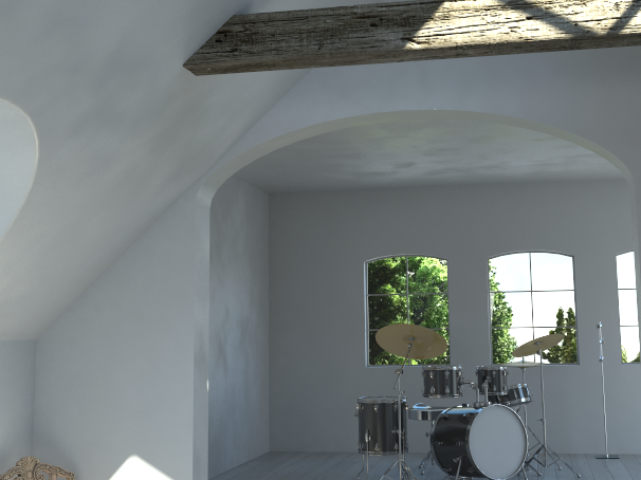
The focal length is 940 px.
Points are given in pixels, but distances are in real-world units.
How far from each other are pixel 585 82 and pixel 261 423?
251 inches

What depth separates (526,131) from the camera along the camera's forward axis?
7.68 metres

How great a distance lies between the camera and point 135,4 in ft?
12.5

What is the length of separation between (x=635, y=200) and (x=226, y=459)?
17.9 ft

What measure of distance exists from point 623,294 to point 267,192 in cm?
417

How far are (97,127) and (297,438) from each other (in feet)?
22.8

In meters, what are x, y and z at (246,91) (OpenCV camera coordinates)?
(-0.41, -0.83, 5.23)

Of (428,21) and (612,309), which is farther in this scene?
(612,309)

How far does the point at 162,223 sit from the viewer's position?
576 centimetres

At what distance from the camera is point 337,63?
446 cm

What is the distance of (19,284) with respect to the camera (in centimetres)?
510

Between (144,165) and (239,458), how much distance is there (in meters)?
5.36

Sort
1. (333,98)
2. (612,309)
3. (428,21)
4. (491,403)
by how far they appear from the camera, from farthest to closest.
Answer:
1. (612,309)
2. (491,403)
3. (333,98)
4. (428,21)

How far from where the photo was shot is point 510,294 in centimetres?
1042

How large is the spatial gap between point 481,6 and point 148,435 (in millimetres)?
3177

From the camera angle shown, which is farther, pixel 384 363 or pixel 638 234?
pixel 384 363

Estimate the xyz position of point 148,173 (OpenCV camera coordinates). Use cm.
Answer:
(-94, -36, 516)

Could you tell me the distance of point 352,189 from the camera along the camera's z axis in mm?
10775

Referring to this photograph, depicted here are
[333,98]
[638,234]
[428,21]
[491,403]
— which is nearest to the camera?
[428,21]

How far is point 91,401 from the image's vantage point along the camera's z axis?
5756 mm

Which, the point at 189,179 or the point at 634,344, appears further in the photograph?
the point at 634,344

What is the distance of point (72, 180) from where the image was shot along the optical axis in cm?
459

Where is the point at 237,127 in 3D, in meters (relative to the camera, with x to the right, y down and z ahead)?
(-0.49, -0.67, 5.53)
